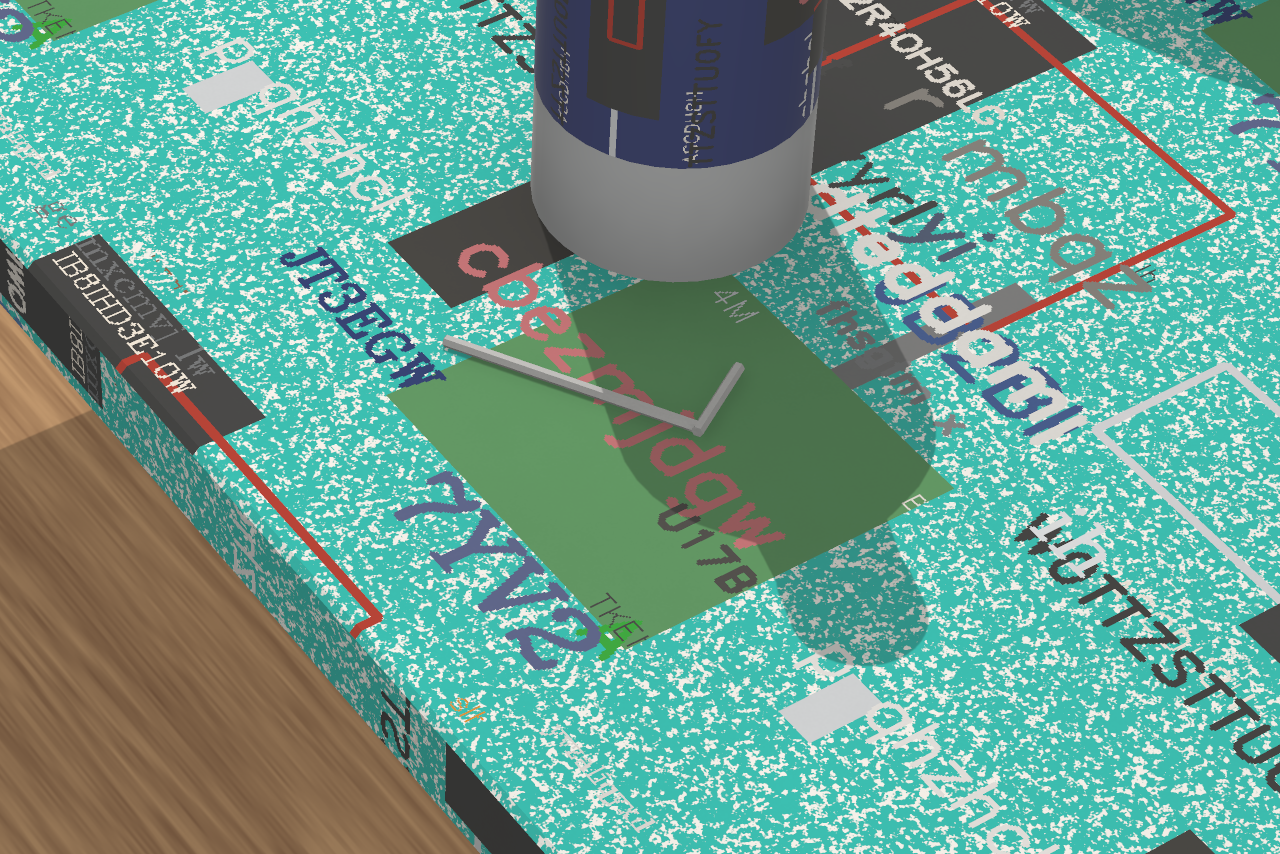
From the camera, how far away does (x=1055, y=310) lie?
1.20 m

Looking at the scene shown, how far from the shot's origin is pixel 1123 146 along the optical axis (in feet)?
4.11

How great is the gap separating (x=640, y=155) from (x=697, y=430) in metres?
0.07

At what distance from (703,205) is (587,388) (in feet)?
0.19

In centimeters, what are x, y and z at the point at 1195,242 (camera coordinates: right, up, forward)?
(15.0, 5.0, 122.5)

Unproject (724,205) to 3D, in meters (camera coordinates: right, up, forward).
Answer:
(0.022, 0.058, 1.189)

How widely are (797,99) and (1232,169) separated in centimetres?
14.0

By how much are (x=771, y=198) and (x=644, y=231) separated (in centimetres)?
3.5

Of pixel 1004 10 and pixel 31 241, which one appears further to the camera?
pixel 1004 10

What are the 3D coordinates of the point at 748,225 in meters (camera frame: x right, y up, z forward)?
(0.029, 0.053, 1.198)

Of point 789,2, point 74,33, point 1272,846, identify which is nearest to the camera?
point 1272,846

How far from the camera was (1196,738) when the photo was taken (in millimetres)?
1095

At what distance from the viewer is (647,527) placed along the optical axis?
44.83 inches

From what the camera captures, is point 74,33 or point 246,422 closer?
point 246,422

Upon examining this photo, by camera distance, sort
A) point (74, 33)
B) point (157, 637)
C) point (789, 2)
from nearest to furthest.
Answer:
point (789, 2) < point (74, 33) < point (157, 637)

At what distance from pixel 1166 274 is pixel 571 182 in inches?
6.40

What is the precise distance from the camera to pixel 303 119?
1.25 m

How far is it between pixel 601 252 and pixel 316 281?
76mm

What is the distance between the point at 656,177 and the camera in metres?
1.18

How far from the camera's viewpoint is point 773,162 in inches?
46.78

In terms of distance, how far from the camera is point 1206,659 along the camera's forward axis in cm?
111.4

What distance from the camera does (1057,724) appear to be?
1097 millimetres
